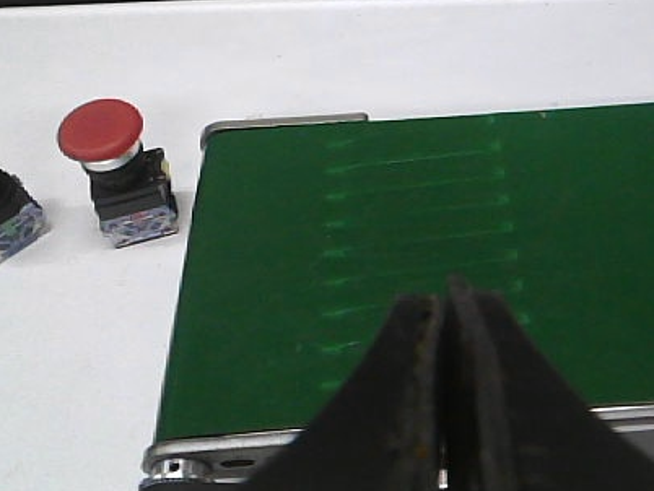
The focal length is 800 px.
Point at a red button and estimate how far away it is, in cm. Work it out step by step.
Location: (101, 129)
Endpoints: (59, 130), (140, 130)
Span in pixels = 140 − 59 = 81 px
True span ≈ 3.7 cm
Distance = focal length × true span ÷ span in pixels = 800 × 3.7 ÷ 81 = 36.5 cm
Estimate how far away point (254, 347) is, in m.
0.31
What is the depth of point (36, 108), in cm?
48.8
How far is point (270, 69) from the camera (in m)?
0.51
